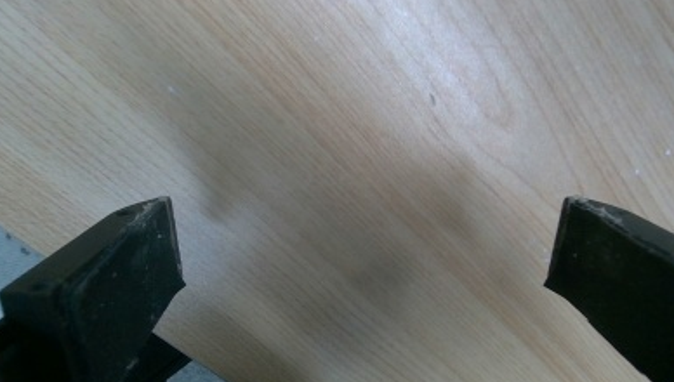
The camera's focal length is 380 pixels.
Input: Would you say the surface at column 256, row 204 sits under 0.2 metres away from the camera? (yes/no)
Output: yes
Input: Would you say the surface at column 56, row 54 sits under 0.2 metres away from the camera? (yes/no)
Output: yes
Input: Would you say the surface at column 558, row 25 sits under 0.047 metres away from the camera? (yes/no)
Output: no
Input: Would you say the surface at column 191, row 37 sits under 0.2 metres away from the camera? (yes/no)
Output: yes
